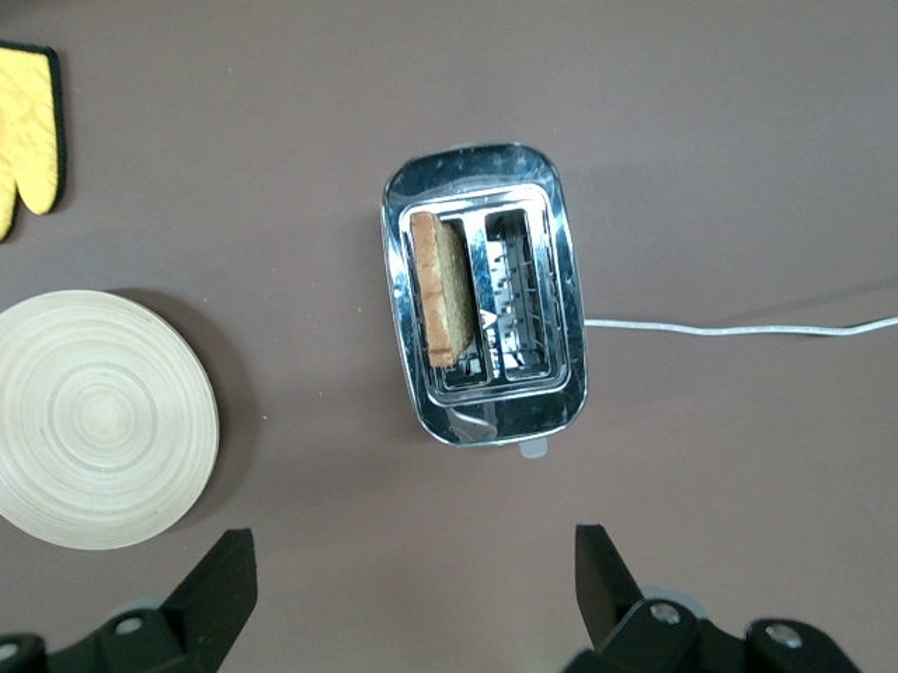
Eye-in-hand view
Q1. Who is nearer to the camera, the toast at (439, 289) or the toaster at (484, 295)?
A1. the toast

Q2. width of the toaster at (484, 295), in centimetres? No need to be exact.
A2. 15 centimetres

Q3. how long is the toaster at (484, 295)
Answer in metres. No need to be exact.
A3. 0.25 metres

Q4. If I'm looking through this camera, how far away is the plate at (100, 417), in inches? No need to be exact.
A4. 25 inches

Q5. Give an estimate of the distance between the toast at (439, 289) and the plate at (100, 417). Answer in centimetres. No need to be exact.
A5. 51 centimetres

